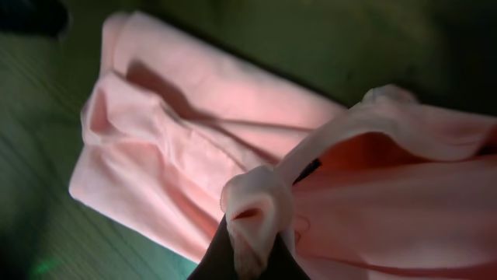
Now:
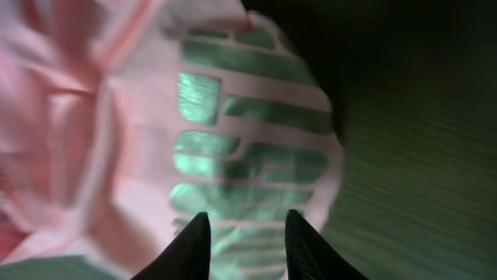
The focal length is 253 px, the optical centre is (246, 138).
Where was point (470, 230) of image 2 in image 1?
out of view
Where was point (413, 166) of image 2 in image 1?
out of view
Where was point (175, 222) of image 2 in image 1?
out of view
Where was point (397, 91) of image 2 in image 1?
out of view
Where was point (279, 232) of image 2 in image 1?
out of view
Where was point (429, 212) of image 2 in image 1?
out of view
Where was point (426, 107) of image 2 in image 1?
out of view
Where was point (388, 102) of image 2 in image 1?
out of view
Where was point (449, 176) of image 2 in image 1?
out of view
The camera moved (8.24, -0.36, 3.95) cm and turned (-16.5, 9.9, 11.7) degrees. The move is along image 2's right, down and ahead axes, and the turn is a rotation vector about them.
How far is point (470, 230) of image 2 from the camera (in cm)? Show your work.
In image 1: out of view, so can't triangulate
Estimated depth ≈ 15.1 cm
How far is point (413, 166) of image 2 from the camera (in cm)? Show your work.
In image 1: out of view, so can't triangulate
Estimated depth ≈ 14.4 cm
